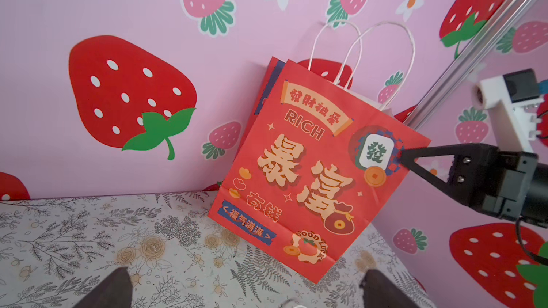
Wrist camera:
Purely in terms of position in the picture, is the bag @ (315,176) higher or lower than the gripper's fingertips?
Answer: Higher.
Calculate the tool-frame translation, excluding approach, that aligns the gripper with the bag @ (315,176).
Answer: Right: 8.9 cm and down: 12.1 cm.
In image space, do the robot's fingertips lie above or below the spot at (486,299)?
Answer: Above.
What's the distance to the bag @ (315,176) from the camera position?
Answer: ~35.8 cm.
